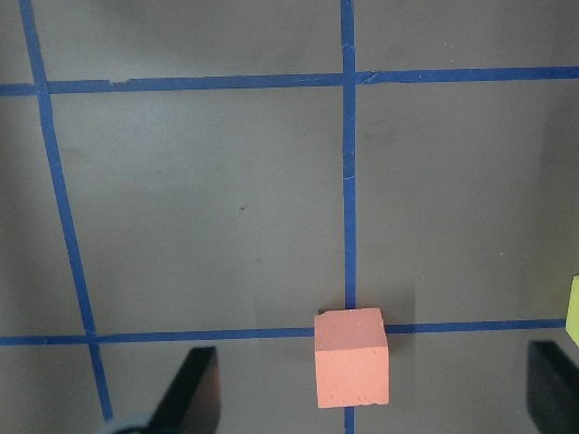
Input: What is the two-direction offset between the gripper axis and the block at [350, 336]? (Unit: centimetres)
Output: right by 0.3 centimeters; down by 11.3 centimeters
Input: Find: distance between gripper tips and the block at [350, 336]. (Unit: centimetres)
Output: 28.6 centimeters
